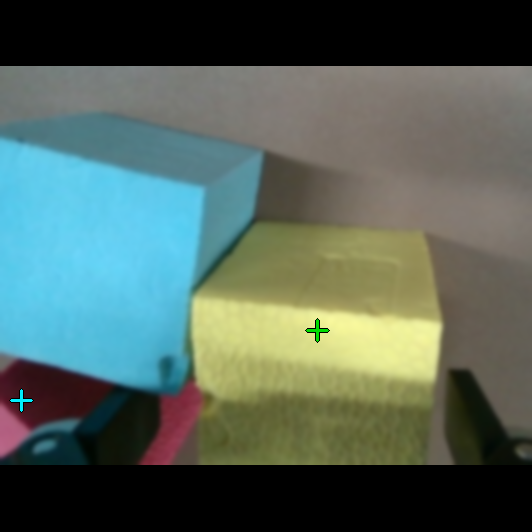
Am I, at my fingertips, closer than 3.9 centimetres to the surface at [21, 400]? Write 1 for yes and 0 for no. 0
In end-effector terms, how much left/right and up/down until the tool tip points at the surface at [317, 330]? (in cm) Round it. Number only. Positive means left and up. (-1, +4)
